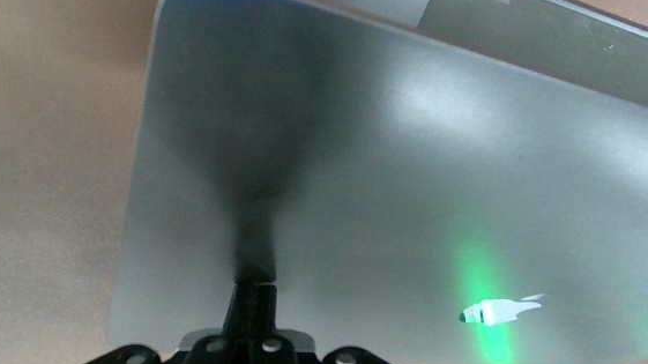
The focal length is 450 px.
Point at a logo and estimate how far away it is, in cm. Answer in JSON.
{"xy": [490, 311], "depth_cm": 21.0}
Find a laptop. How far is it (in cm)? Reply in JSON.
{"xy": [436, 198], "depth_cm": 15.0}
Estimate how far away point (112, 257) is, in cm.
19.7
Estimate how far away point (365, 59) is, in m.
0.116
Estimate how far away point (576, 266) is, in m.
0.191
